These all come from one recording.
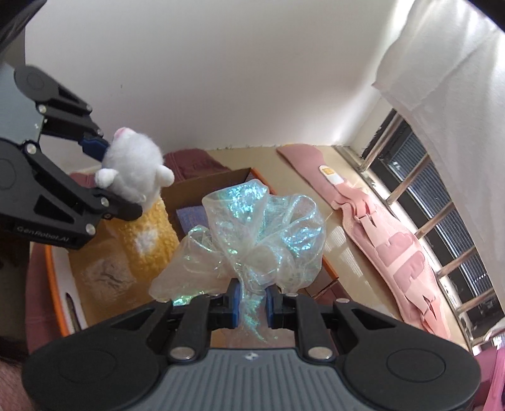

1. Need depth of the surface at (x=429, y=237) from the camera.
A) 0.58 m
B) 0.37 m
A
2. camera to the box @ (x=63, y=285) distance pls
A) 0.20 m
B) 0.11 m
A
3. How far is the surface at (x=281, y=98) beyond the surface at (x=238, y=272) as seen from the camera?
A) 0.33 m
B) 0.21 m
A
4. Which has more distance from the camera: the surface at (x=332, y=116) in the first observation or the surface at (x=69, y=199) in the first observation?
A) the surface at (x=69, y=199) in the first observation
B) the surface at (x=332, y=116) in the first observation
B
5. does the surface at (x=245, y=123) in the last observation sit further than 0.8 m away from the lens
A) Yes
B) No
B
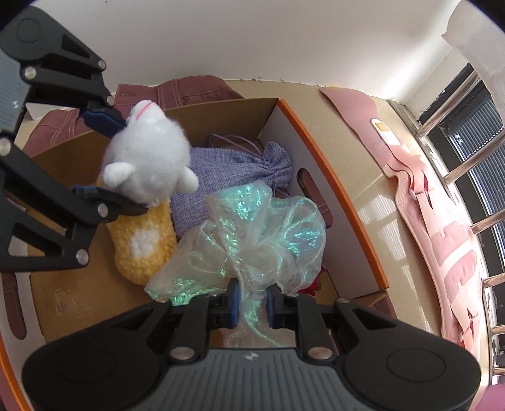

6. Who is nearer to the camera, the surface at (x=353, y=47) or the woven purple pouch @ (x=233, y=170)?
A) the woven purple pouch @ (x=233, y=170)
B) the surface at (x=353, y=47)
A
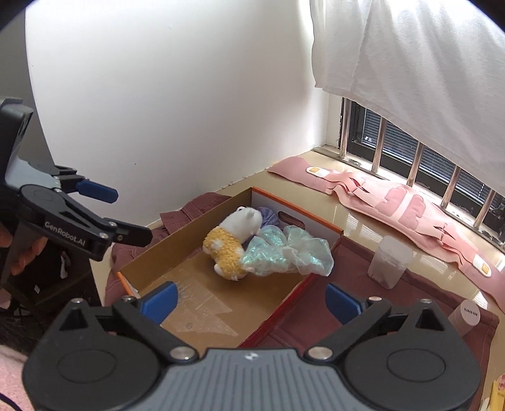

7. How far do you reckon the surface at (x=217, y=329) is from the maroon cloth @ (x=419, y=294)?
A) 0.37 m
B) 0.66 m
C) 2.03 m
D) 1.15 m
A
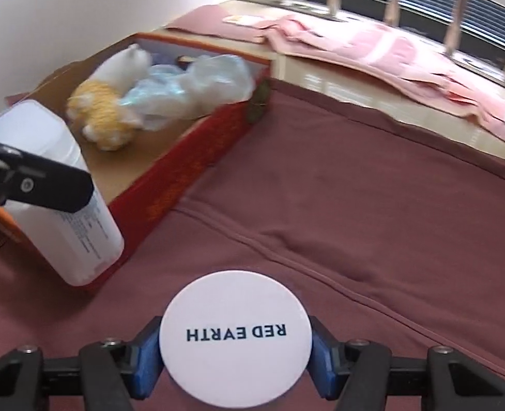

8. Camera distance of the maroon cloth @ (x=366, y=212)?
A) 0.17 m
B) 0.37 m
B
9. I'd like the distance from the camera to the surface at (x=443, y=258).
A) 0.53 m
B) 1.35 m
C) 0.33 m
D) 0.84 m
C
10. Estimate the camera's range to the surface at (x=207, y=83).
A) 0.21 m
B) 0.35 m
B
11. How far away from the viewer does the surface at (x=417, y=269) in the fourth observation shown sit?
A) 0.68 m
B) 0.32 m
B
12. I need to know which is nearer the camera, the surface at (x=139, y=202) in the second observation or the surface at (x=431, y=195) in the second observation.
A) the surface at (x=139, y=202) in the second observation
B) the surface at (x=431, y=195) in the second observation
A
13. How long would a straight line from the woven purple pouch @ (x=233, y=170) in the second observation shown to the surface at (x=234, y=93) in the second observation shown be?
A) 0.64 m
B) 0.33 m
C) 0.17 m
C
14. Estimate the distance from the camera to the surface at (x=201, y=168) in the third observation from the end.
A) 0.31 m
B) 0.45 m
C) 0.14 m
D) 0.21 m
D
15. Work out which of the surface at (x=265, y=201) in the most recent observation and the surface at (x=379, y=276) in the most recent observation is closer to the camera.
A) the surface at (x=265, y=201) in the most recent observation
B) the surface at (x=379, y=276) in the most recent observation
B
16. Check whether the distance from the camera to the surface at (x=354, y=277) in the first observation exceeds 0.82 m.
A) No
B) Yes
A
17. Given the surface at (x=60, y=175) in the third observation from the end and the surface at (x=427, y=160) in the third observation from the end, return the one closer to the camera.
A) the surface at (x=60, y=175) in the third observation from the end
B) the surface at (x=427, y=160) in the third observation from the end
A
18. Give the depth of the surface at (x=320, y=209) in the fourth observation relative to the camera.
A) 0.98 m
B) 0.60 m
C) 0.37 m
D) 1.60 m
C
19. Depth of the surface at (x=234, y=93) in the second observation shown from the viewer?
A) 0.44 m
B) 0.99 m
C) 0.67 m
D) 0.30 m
D
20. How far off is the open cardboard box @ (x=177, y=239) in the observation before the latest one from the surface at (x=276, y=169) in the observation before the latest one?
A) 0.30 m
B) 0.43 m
B
